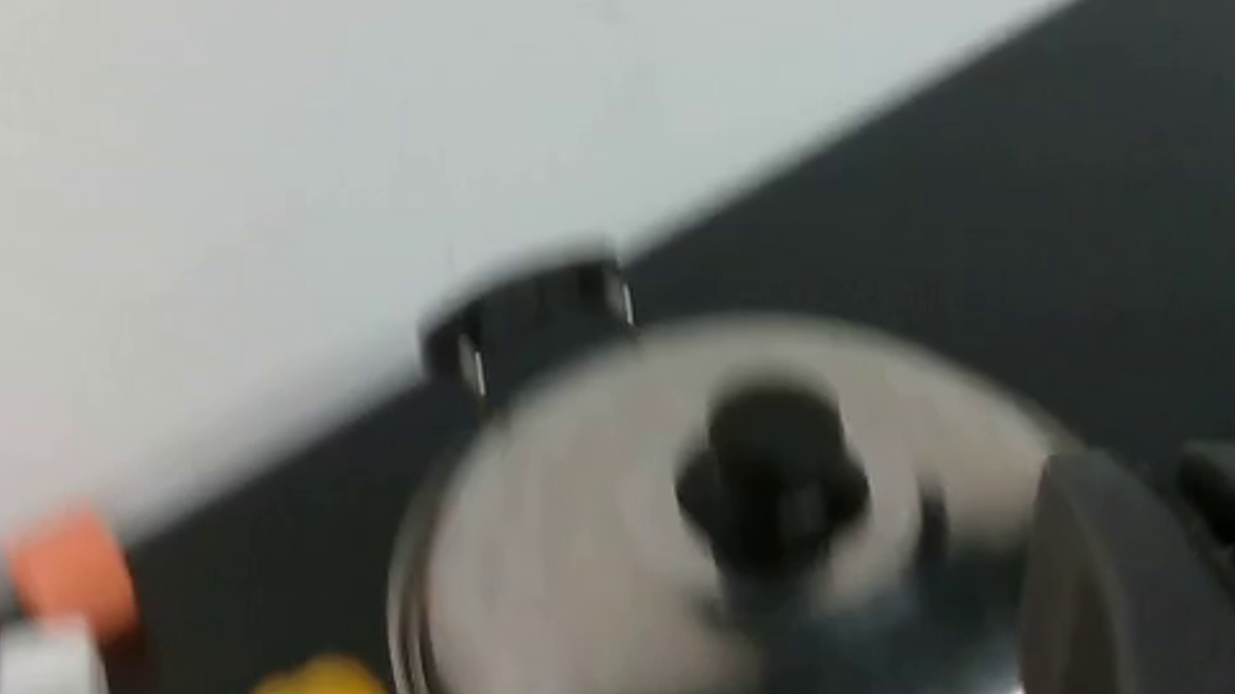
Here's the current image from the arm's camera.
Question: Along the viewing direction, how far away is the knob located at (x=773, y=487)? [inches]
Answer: 15.7 inches

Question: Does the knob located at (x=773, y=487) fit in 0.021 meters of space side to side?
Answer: no

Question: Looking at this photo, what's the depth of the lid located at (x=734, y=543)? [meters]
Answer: 0.406 meters

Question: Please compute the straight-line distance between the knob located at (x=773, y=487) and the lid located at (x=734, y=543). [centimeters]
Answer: 2.0 centimeters

